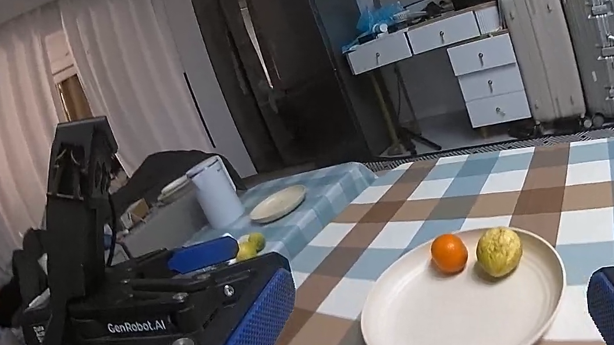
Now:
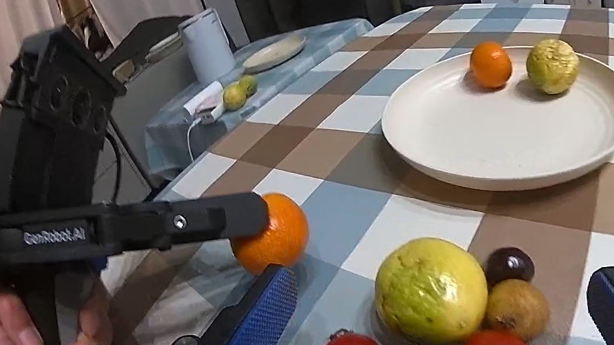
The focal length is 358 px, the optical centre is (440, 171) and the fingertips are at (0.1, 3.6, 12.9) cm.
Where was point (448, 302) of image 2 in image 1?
out of view
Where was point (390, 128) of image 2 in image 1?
[367, 329]
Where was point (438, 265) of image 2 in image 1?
out of view
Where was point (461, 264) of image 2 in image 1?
out of view
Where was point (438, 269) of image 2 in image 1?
out of view
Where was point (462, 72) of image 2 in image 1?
[426, 262]
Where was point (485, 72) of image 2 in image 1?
[444, 262]
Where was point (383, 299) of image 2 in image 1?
out of view
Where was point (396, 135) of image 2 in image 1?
[372, 337]
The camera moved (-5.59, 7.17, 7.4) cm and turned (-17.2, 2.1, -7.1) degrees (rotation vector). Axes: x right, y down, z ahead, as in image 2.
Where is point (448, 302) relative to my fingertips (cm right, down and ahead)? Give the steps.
Same point in image 1: out of view, so can't triangulate
Estimated depth ≈ 13.0 cm
Right of the camera ≈ 0.3 cm
Down from the camera ≈ 5.0 cm
From the fingertips = (right, down, depth) - fingertips = (0.3, 5.0, 13.0) - (0.1, 3.6, 12.9) = (0.2, 1.4, 0.1) cm
Between the fingers? maybe
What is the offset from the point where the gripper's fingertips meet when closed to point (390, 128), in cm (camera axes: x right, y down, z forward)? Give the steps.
Same point in image 1: (367, 329)
Lens distortion: too large to triangulate
Estimated depth ≈ 27.2 cm
Right of the camera = (x - centre x) · depth / focal length = (390 - 440) · 27.2 / 358 = -3.8 cm
Down from the camera = (y - centre y) · depth / focal length = (128 - 171) · 27.2 / 358 = -3.3 cm
From the fingertips = (right, down, depth) - fingertips = (-3.8, -3.3, 27.2) - (0.1, 3.6, 12.9) = (-3.9, -6.9, 14.3) cm
Between the fingers? no
